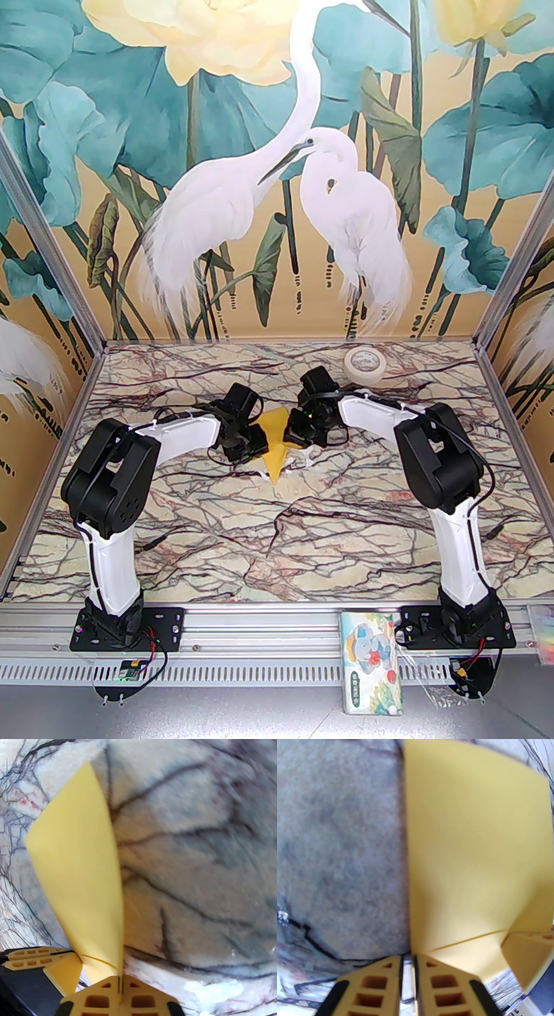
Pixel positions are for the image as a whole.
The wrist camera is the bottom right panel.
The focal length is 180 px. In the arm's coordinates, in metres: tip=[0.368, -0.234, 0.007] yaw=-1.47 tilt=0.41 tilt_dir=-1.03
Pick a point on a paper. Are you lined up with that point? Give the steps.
Paper: pixel (477, 847)
Where the gripper would land: (399, 955)
Gap right in the picture ~ 0.037 m
Gap up in the picture ~ 0.059 m
Picture right, in the arm's axes = (cos(yaw), sin(yaw)) = (cos(-1.47), sin(-1.47)) = (0.101, -0.995)
Picture up, in the arm's axes = (-sin(yaw), cos(yaw)) = (0.995, 0.101)
Move = gap right * picture right + gap up * picture up = 0.037 * (0.101, -0.995) + 0.059 * (0.995, 0.101) = (0.062, -0.031) m
New position = tip + move = (0.368, -0.234) + (0.062, -0.031) = (0.430, -0.265) m
Length of the move = sqrt(0.062**2 + (-0.031)**2) = 0.069 m
Lined up (within 0.02 m)? 0.069 >= 0.02, so no
